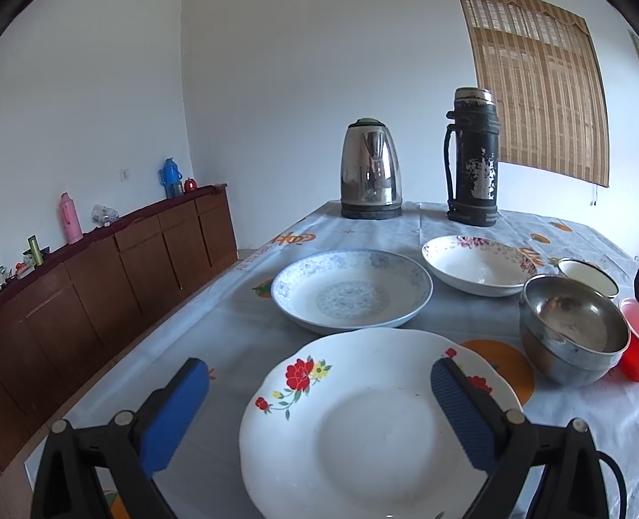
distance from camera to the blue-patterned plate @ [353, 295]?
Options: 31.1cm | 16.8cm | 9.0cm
31.1cm
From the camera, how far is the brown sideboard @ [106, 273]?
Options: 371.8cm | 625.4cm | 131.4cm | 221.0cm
131.4cm
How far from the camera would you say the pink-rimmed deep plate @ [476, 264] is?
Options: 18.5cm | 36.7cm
36.7cm
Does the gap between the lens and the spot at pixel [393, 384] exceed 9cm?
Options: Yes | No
Yes
